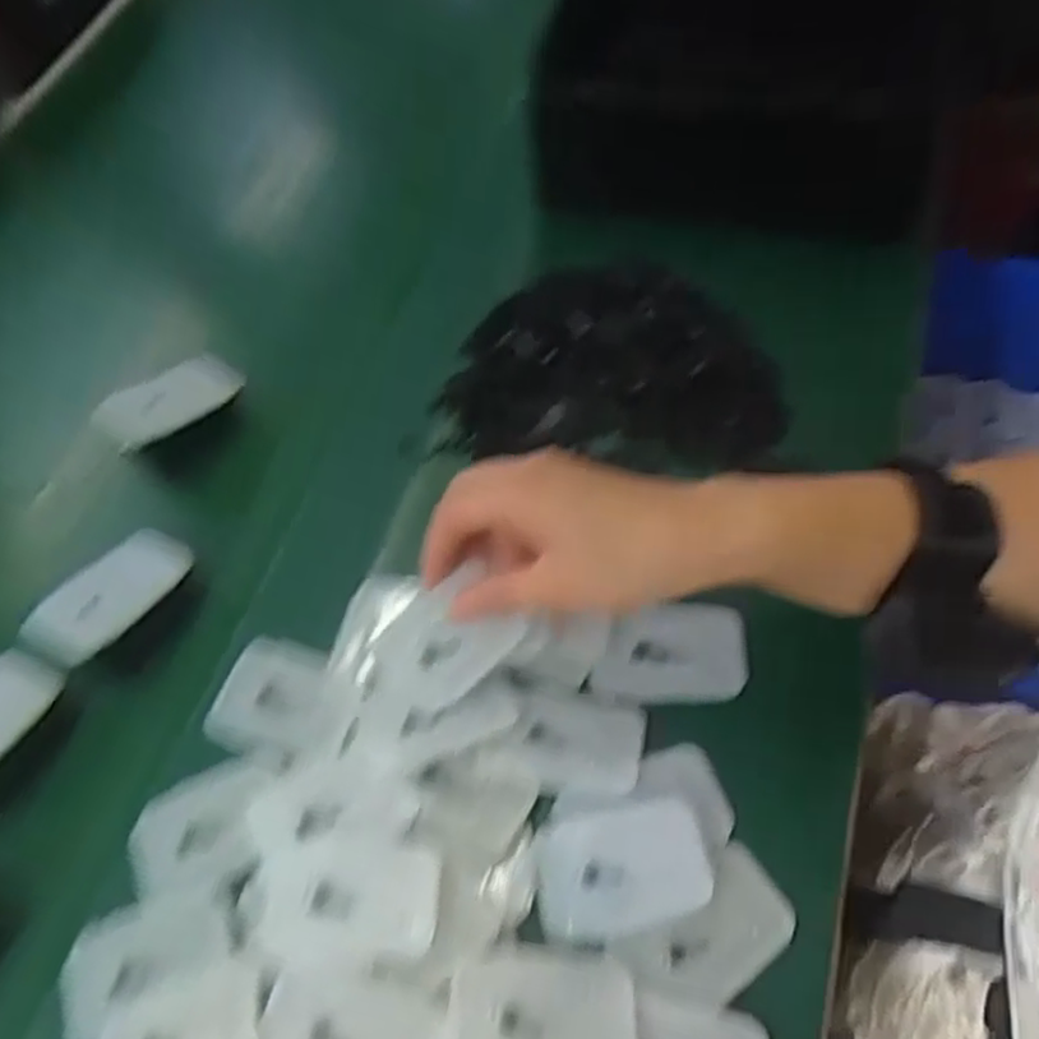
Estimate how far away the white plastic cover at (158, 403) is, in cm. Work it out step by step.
Opposite edges: (100, 432), (238, 371)
Actual span ≈ 8.3 cm
Apparent span = √((238 − 100)² + (432 − 371)²) = 151 px
Focal length ≈ 860 px
Distance = focal length × actual span ÷ apparent span = 860 × 8.3 ÷ 151 = 47.3 cm
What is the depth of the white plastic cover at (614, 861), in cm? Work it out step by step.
Opposite edges: (537, 870), (713, 870)
Actual span ≈ 7.2 cm
Apparent span = 713 − 537 = 176 px
Distance = focal length × actual span ÷ apparent span = 860 × 7.2 ÷ 176 = 35.2 cm
